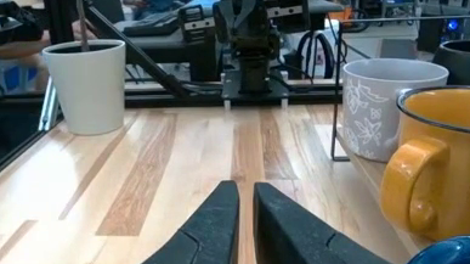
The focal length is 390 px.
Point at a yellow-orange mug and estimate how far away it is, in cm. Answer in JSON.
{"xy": [469, 114], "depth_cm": 32.1}
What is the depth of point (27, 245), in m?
0.396
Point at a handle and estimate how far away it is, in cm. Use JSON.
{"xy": [462, 254], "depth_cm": 18.5}
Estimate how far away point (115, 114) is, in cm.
70.2
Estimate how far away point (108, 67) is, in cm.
65.2
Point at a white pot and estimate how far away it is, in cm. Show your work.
Pixel: (86, 73)
Endpoints: (56, 87), (123, 87)
Span in the image = 123 - 56 = 67 px
Actual span ≈ 11.1 cm
Distance = focal length · actual span / span in the image = 390 · 11.1 / 67 = 64.6 cm
